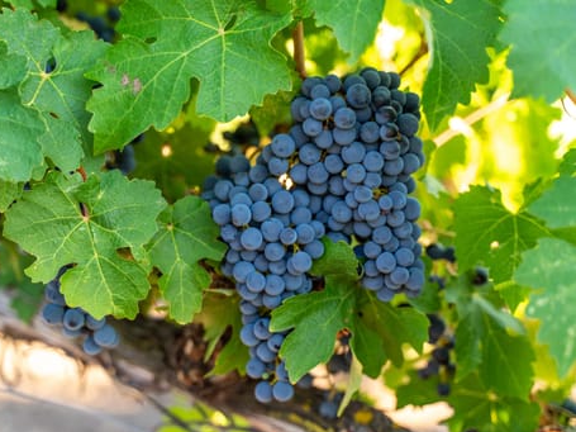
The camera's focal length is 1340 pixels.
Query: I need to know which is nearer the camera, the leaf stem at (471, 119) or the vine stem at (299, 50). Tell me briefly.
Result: The vine stem is closer to the camera.
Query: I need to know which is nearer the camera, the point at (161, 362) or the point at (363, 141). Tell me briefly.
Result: The point at (363, 141) is closer to the camera.
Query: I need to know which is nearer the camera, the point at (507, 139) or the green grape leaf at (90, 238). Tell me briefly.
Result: The green grape leaf at (90, 238) is closer to the camera.
